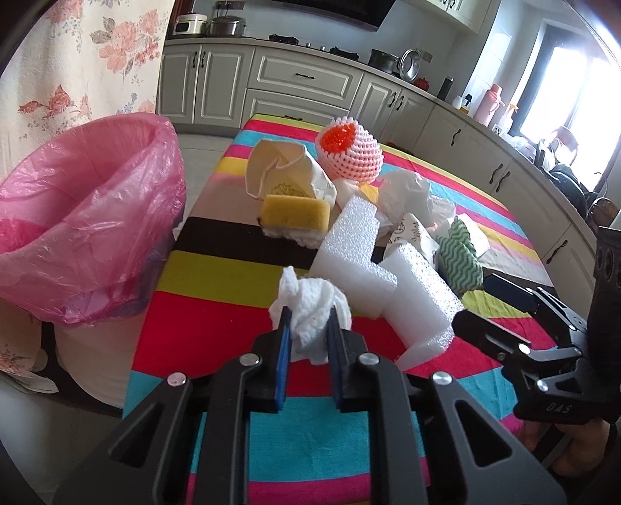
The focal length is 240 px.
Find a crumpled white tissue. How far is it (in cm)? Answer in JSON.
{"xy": [311, 311], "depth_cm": 11.2}
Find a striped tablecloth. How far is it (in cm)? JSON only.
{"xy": [271, 446], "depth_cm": 11.5}
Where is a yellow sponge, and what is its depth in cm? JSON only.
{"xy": [295, 213], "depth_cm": 17.5}
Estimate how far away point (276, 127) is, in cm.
40.9
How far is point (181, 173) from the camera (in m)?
0.21
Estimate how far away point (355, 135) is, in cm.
25.1
